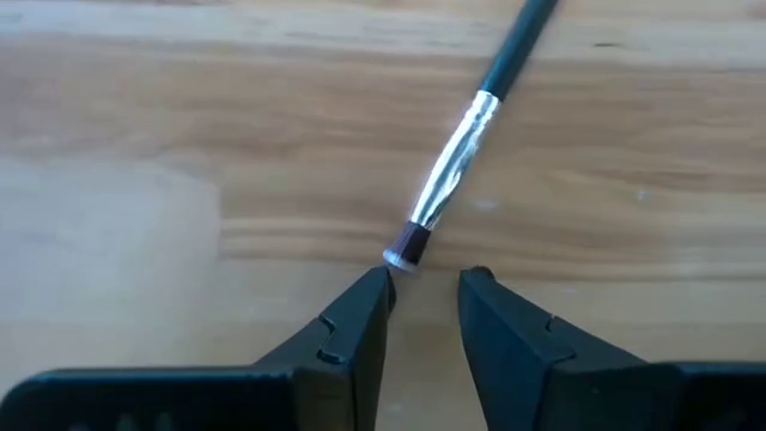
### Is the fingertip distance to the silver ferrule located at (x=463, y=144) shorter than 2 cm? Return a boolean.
false

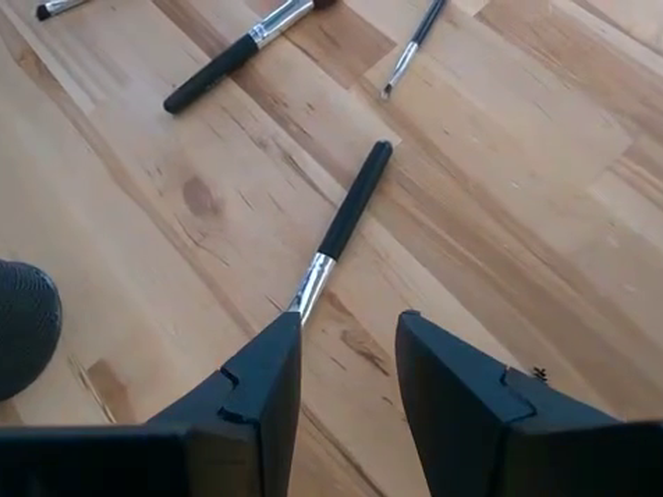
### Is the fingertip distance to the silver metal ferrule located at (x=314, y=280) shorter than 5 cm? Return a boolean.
false

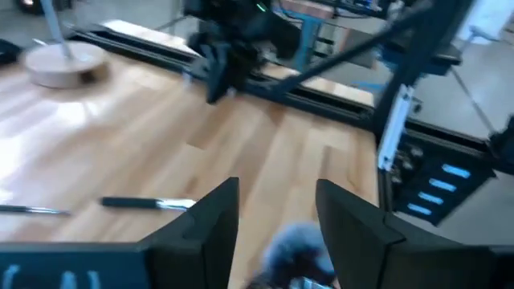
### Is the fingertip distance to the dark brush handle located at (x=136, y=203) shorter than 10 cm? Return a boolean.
false

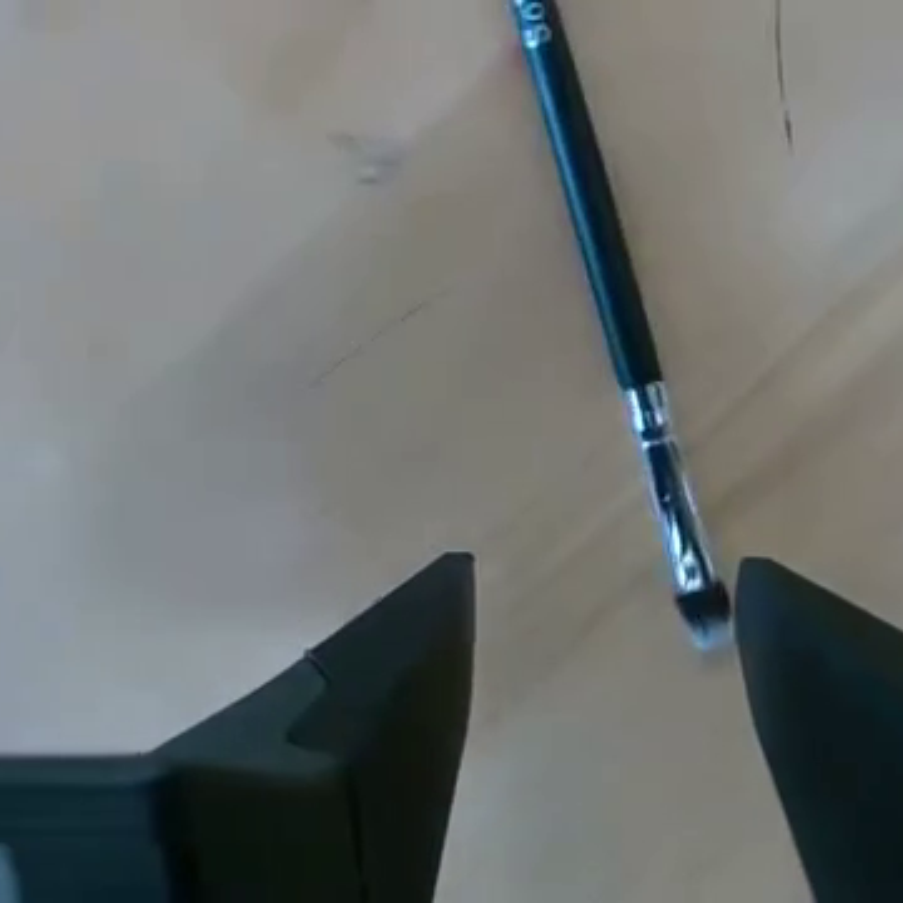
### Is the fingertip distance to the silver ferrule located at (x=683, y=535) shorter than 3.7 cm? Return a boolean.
true

